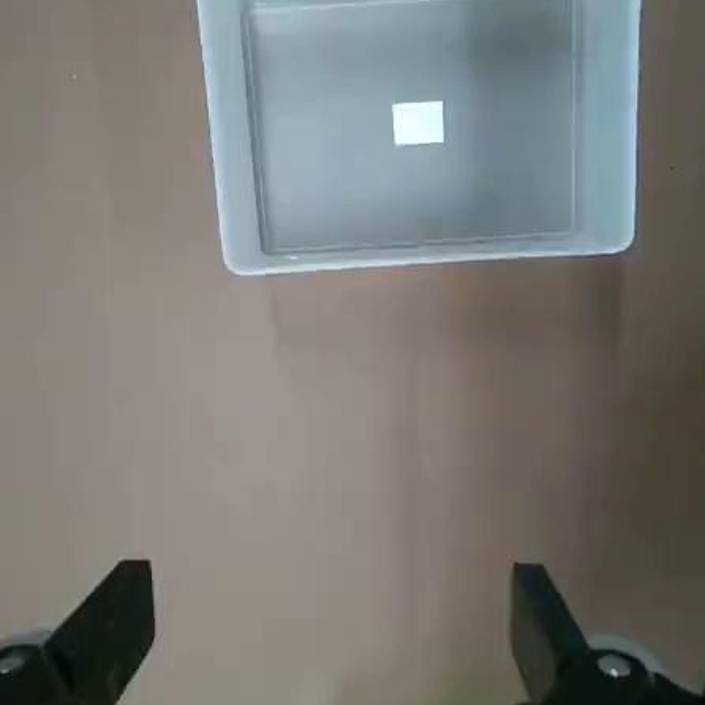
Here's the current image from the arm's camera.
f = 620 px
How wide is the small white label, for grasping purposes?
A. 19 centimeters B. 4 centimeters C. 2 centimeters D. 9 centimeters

B

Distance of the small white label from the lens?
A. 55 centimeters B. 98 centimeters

A

